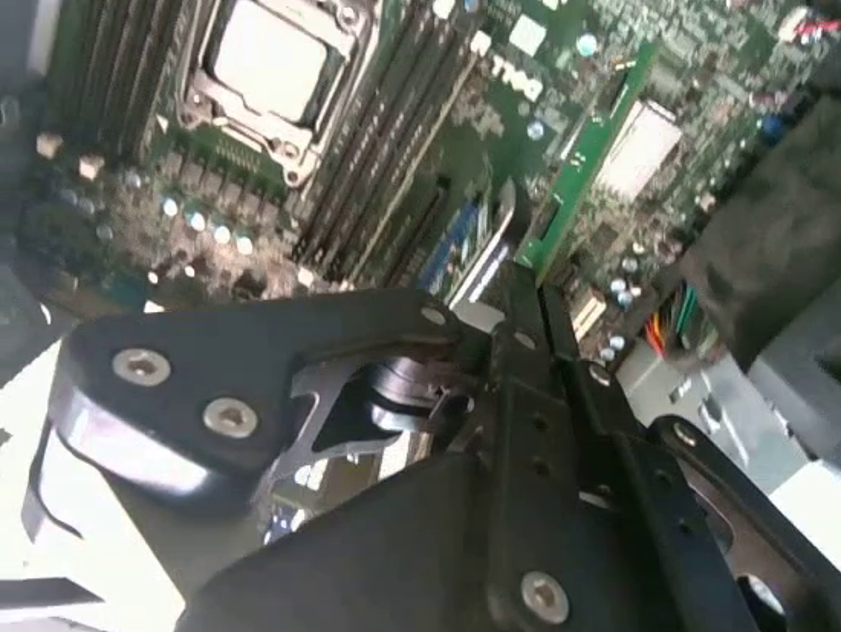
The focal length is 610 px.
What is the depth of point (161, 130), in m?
0.297
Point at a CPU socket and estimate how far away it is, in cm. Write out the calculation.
Location: (271, 61)
Edge pixels: (200, 17), (352, 96)
Span in pixels = √((352 − 200)² + (96 − 17)²) = 171 px
True span ≈ 7.3 cm
Distance from the camera = focal length × true span / span in pixels = 610 × 7.3 / 171 = 26.0 cm
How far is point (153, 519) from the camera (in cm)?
7.0
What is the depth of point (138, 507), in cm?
7.0
